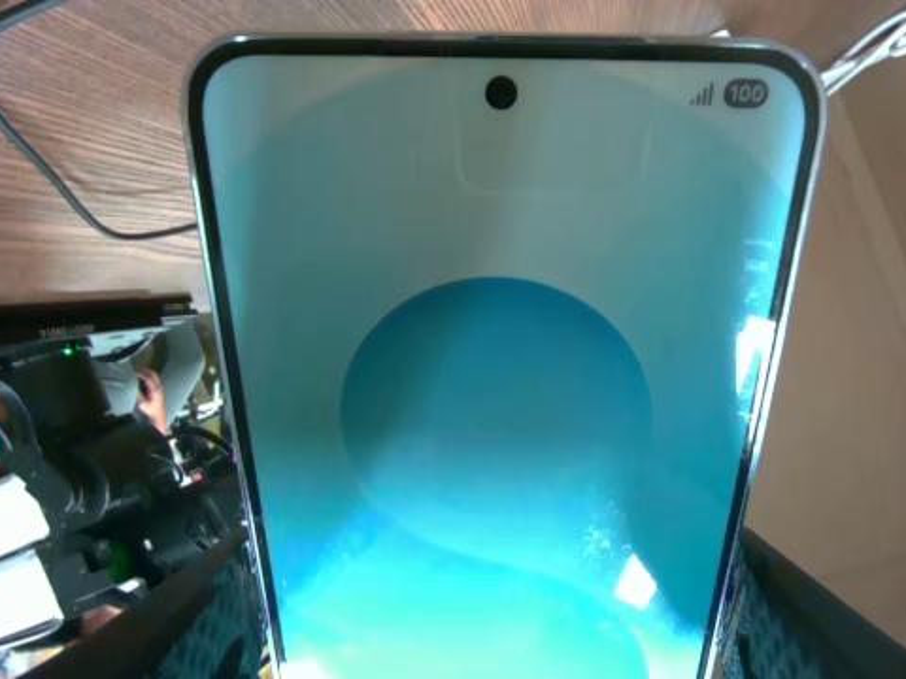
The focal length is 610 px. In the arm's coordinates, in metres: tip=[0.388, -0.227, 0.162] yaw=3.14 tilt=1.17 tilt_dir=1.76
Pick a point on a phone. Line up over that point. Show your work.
Phone: at (504, 208)
Going straight down, the gripper lands at: (493, 557)
Error right in the image ≈ 0.021 m
Error up in the image ≈ 0.024 m
Image right, in the arm's axes = (cos(yaw), sin(yaw)) = (cos(3.14), sin(3.14)) = (-1.000, 0.002)
Image up, in the arm's axes = (-sin(yaw), cos(yaw)) = (-0.002, -1.000)
Move = error right × image right + error up × image up = 0.021 × (-1.000, 0.002) + 0.024 × (-0.002, -1.000) = (-0.021, -0.024) m
Target = tip + move = (0.388, -0.227) + (-0.021, -0.024) = (0.367, -0.251) m
Length of the move = √((-0.021)² + (-0.024)²) = 0.032 m
Already lined up (within 0.02 m)? 0.032 ≥ 0.02, so no
